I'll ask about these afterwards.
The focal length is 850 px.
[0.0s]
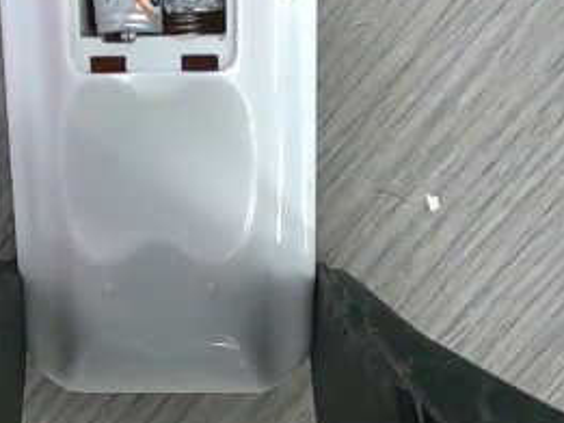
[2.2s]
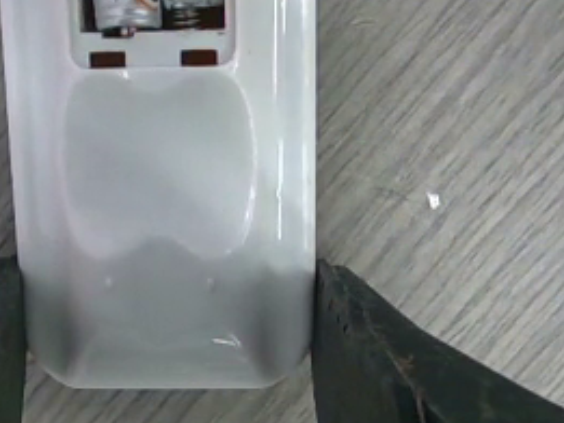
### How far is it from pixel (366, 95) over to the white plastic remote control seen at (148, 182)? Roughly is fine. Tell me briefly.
About 43 mm apart.

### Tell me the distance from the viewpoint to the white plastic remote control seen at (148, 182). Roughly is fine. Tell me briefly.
Maybe 127 mm.

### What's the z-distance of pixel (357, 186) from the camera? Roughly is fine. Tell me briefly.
152 mm.

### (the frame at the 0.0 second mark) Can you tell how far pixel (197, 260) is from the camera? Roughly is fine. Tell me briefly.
131 mm.

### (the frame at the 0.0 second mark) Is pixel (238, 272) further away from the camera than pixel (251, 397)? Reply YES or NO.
NO

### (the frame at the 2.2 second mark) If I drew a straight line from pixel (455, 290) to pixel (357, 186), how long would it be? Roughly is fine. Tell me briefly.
approx 26 mm

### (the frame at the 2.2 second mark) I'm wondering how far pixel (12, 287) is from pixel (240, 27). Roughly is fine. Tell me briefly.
Estimated: 53 mm.

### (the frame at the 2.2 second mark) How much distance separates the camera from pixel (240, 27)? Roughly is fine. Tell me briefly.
123 mm.

